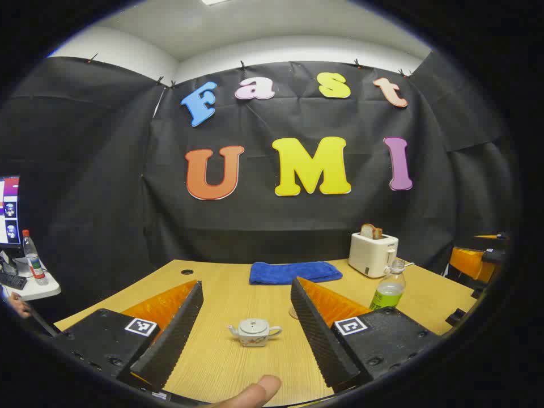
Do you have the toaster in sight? yes
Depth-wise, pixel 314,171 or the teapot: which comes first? the teapot
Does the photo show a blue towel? yes
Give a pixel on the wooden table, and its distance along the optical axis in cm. 224,295, 47 cm
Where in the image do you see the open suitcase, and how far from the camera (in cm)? This photo doesn't show any open suitcase.
